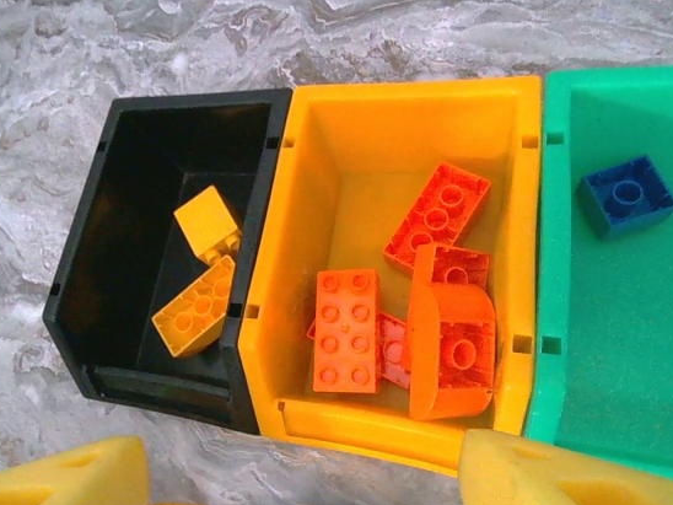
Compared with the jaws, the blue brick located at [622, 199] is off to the right.
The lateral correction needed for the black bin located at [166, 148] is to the left.
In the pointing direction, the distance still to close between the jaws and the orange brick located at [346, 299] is 6 in.
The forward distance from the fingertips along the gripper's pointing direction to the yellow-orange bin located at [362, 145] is 8 in.
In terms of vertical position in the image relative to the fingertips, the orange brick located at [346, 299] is further up.
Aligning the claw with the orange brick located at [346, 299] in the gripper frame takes 1 in to the right and 2 in down.
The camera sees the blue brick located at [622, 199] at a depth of 10 in.
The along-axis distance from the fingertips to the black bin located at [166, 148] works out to 10 in.
